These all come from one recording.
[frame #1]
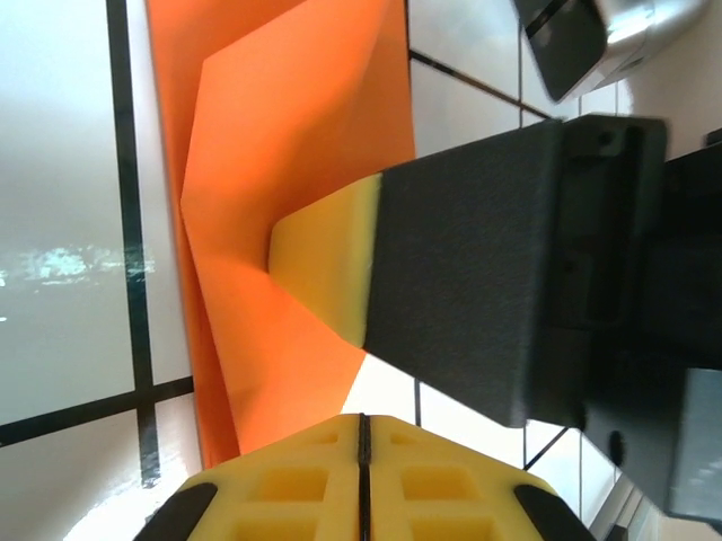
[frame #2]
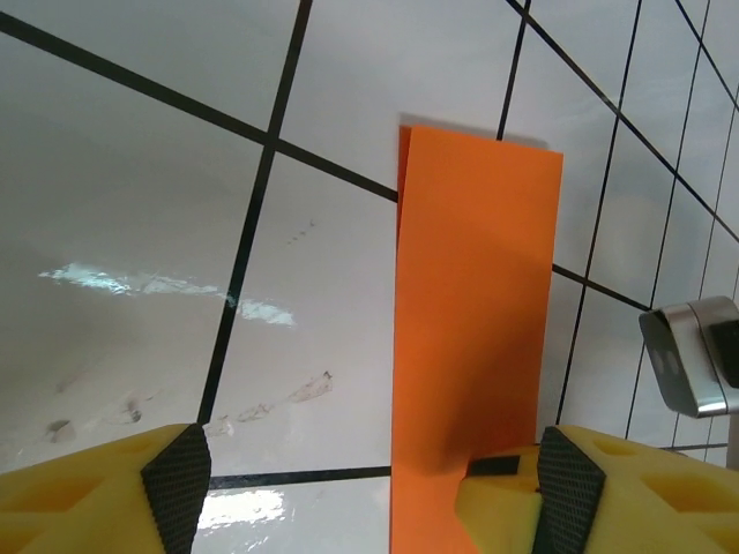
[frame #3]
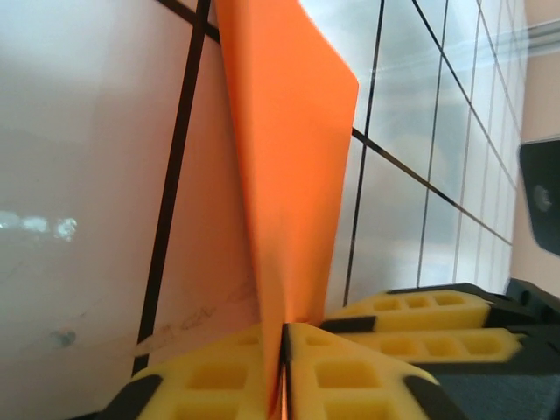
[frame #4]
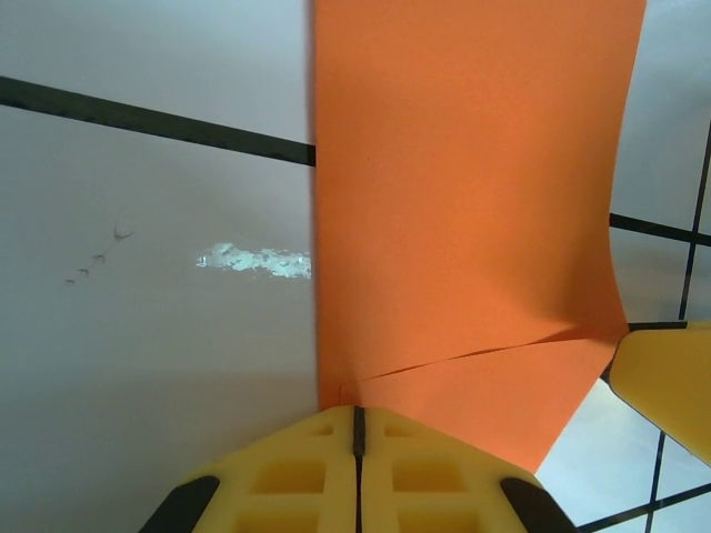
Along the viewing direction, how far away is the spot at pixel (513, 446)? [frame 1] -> 9.3 inches
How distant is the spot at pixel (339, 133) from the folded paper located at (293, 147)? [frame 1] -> 0.8 inches
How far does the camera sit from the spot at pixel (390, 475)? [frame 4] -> 2.6 inches
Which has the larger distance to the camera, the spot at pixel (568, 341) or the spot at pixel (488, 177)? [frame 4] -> The spot at pixel (568, 341)
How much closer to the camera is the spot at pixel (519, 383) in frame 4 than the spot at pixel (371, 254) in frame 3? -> 2.4 inches
